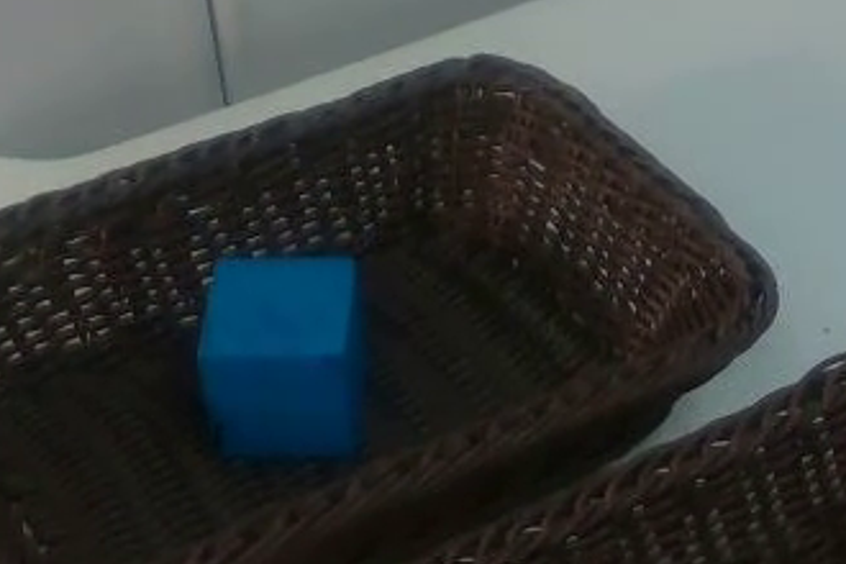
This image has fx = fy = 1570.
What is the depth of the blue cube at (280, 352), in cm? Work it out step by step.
Real span ≈ 7.0 cm
Edge pixels: (278, 256), (284, 459)
Apparent span = sqrt((284 - 278)^2 + (459 - 256)^2) = 203 px
Depth = focal length * real span / apparent span = 1570 * 7.0 / 203 = 54.1 cm
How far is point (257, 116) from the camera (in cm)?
72.9
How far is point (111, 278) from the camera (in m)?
0.584
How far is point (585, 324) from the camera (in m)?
0.597
